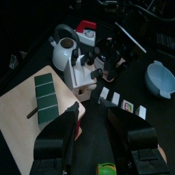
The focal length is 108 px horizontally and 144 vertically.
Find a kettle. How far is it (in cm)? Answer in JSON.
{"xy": [65, 52], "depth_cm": 40.8}
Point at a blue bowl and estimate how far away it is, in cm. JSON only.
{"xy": [161, 75], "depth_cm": 48.7}
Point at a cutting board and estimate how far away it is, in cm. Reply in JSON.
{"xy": [19, 112], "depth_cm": 23.0}
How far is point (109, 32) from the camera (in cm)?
62.8
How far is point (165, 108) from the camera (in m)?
0.432
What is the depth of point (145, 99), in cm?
44.0
